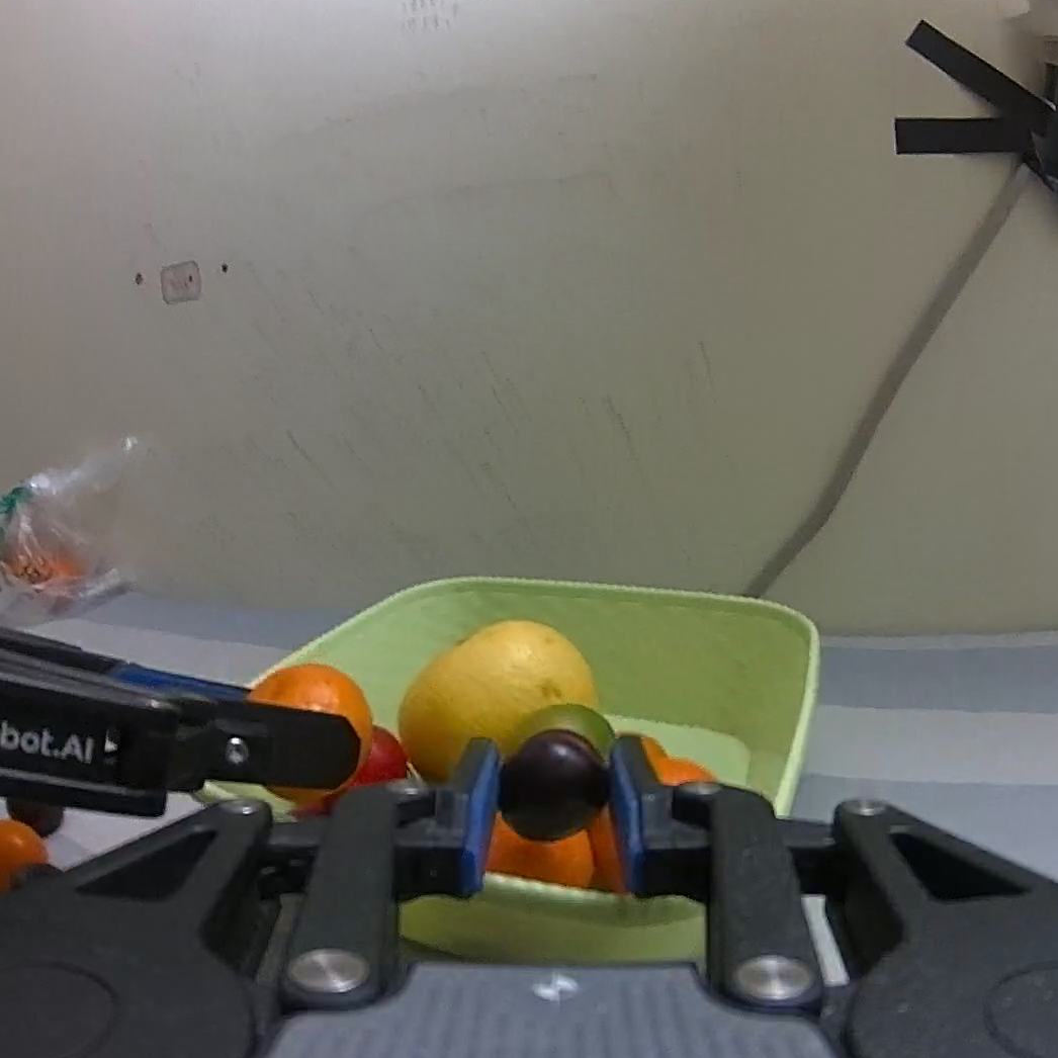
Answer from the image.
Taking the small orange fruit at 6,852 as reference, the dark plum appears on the right side in the photo.
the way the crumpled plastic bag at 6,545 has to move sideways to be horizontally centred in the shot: right.
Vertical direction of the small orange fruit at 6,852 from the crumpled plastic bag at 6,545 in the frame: down
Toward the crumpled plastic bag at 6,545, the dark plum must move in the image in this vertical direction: up.
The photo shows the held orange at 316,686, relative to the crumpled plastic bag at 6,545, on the right.
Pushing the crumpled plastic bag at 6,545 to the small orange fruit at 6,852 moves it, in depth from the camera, closer
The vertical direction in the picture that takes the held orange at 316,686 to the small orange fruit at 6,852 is down.
